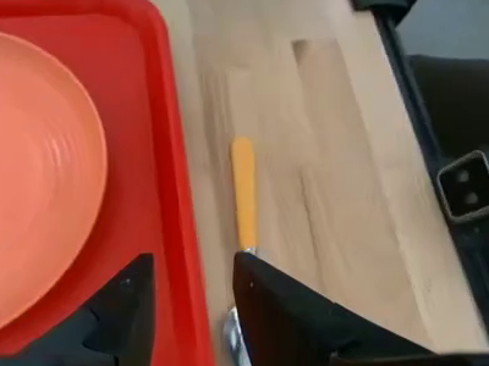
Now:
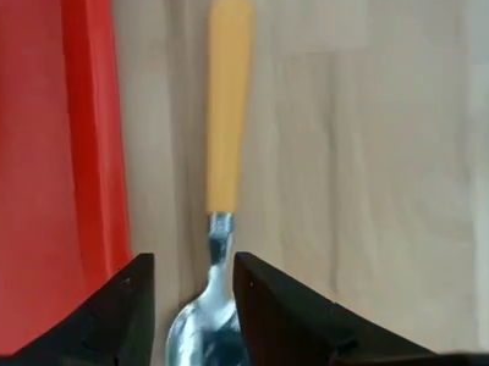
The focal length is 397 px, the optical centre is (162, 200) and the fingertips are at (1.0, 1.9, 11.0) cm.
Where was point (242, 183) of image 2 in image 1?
[260, 238]
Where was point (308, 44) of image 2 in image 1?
[286, 162]
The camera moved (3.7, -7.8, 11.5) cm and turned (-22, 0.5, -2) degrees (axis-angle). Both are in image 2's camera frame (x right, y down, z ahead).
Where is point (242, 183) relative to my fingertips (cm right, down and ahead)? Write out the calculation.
Match in image 1: (260, 238)
Lens distortion: small
Corrected for the turn = (260, 238) rotated by (22, -0.5, 2) degrees = (261, 86)
Shift in y = 86 - 183 = -97 px
Pixels from centre = 86 - 200 = -114 px
Depth = (focal length * move down - pixels from centre * move ahead) / shift = (397 * (-7.8) - (-114) * 11.5) / (-97) = (-3096.6 - (-1311)) / (-97) = -1785.6 / (-97) = 18.4 cm
Right of the camera = (x - centre x) * depth / focal length = (242 - 162) * 18.4 / 397 = 3.7 cm
Down from the camera = (y - centre y) * depth / focal length = (183 - 200) * 18.4 / 397 = -0.8 cm
Offset = (right, down, depth) - fingertips = (3.7, -0.8, 18.4) - (1.0, 1.9, 11.0) = (2.7, -2.7, 7.4) cm
Between the fingers? no
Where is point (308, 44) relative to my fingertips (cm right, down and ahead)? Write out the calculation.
Match in image 1: (286, 162)
Lens distortion: small
Corrected for the turn = (286, 162) rotated by (22, -0.5, 2) degrees = (301, -1)
Shift in y = -1 - 44 = -45 px
Pixels from centre = -1 - 200 = -201 px
Depth = (focal length * move down - pixels from centre * move ahead) / shift = (397 * (-7.8) - (-201) * 11.5) / (-45) = (-3096.6 - (-2311.5)) / (-45) = -785.1 / (-45) = 17.4 cm
Right of the camera = (x - centre x) * depth / focal length = (308 - 162) * 17.4 / 397 = 6.4 cm
Down from the camera = (y - centre y) * depth / focal length = (44 - 200) * 17.4 / 397 = -6.8 cm
Offset = (right, down, depth) - fingertips = (6.4, -6.8, 17.4) - (1.0, 1.9, 11.0) = (5.4, -8.7, 6.4) cm
Between the fingers? no
